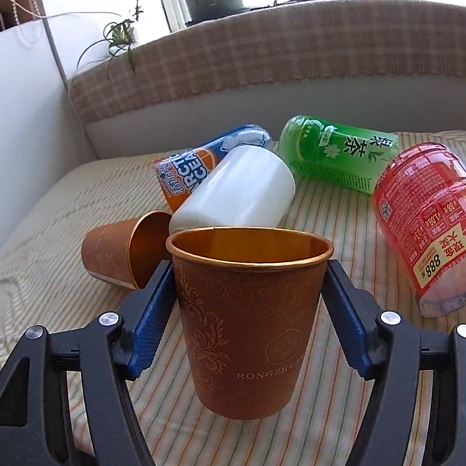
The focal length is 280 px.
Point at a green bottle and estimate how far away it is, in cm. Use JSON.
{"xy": [339, 151], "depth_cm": 24.3}
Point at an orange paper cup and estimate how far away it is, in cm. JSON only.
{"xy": [251, 325], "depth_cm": 8.6}
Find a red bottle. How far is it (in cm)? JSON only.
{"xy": [437, 222], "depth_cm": 12.2}
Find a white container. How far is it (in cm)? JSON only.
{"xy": [237, 191], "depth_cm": 19.2}
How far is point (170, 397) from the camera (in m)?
0.14
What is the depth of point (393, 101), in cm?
39.6
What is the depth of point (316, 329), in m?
0.16
